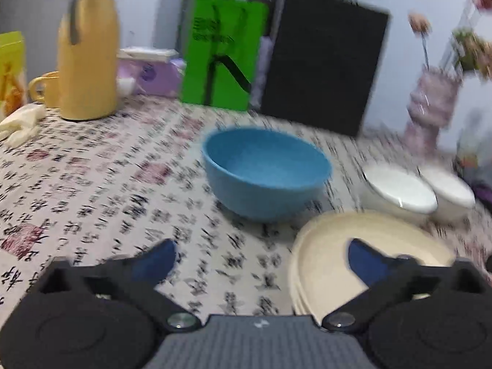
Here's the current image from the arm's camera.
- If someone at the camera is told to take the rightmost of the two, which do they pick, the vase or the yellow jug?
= the vase
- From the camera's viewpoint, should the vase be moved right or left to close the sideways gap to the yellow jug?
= left
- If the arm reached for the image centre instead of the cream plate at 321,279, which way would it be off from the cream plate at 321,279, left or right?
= left
